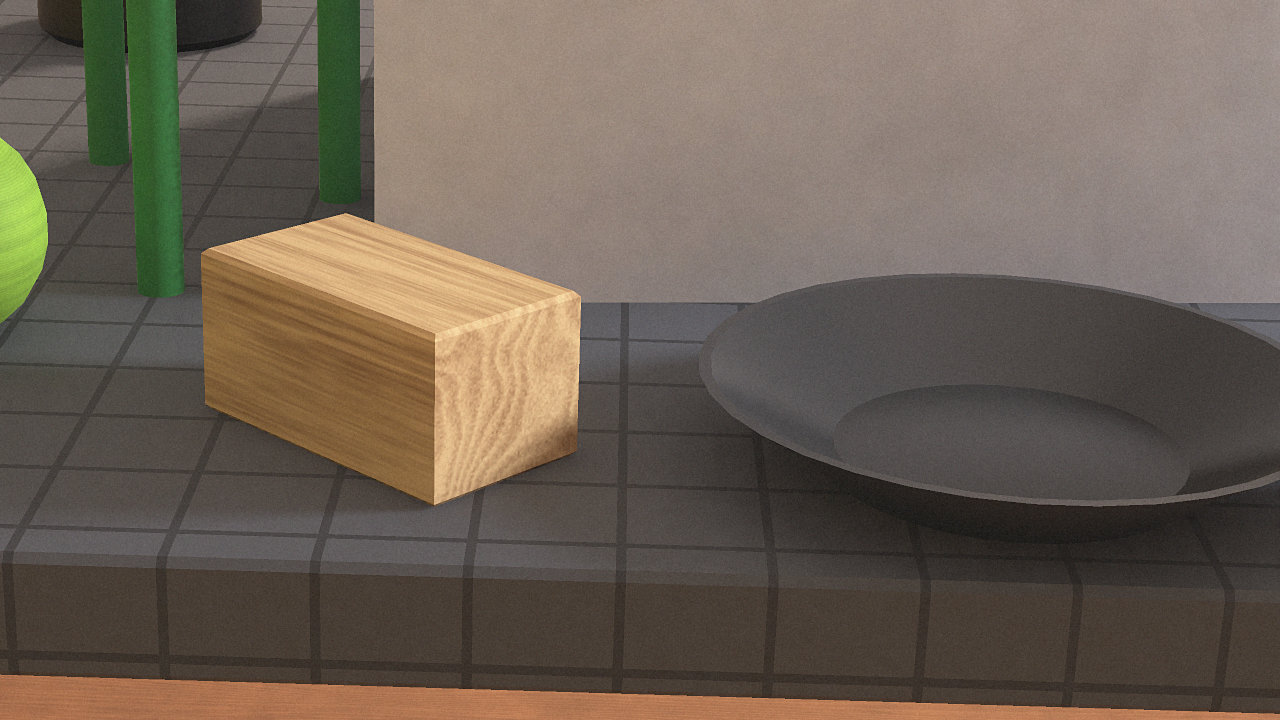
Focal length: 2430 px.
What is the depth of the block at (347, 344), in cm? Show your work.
Physical size ≈ 9.7 cm
Edge pixels: (202, 295), (577, 423)
Size in pixels = √((577 − 202)² + (423 − 295)²) = 396 px
Distance from the camera = focal length × physical size ÷ size in pixels = 2430 × 9.7 ÷ 396 = 59.5 cm
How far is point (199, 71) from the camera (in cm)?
91.9
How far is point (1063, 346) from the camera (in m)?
0.632
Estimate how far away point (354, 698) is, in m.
2.203
